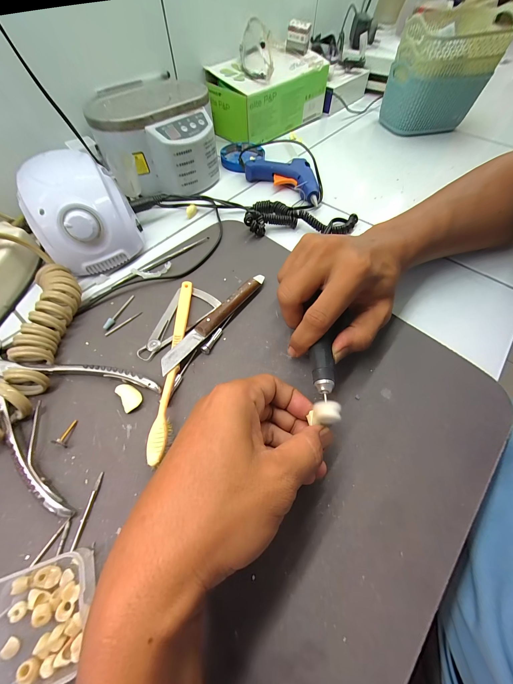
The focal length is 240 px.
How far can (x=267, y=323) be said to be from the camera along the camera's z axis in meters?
0.258

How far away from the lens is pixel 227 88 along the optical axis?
1.361 feet

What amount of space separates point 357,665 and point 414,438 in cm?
14.4

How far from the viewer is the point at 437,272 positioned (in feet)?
0.998

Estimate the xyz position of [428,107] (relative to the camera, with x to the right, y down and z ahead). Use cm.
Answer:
(32.7, -44.7, 46.3)

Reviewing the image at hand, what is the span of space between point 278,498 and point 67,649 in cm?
15.3

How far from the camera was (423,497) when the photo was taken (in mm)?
182

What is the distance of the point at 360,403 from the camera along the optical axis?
21.6 cm

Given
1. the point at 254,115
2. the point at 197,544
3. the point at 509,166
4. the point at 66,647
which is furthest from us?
the point at 254,115

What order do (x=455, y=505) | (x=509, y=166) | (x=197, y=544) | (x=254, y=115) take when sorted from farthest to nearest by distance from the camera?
(x=254, y=115) → (x=509, y=166) → (x=455, y=505) → (x=197, y=544)

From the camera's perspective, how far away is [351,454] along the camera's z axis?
0.197m

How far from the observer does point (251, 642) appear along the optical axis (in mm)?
142

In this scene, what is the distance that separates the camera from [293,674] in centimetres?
13.8

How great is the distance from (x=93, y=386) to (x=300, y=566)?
21.5 cm

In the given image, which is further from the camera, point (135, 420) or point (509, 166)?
point (509, 166)

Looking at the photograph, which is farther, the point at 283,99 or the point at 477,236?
the point at 283,99

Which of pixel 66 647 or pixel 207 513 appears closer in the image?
pixel 207 513

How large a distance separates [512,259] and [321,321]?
1.059ft

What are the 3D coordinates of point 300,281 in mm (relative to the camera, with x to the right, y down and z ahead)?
(37, -51, 203)

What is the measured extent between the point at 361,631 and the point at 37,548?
21.6 centimetres

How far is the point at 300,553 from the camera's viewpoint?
0.165 metres

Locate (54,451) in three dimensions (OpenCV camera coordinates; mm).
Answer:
(-162, 88, 195)

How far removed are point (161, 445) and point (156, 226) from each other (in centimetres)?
30.1
